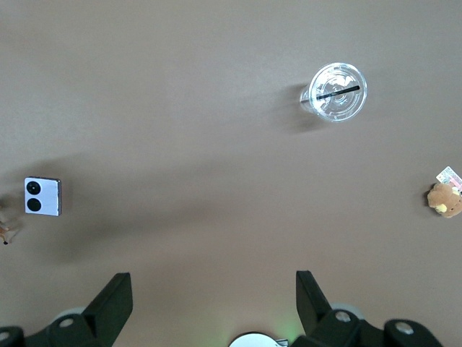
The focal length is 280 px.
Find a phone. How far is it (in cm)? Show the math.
Pixel: (42, 196)
Endpoints: (24, 196), (60, 196)
Size in the image = 60 - 24 = 36 px
Physical size ~ 8.0 cm
Depth = focal length * physical size / size in the image = 280 * 8.0 / 36 = 62.2 cm
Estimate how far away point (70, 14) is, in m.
0.567
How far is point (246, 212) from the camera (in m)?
0.649
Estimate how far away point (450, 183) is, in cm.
63.6
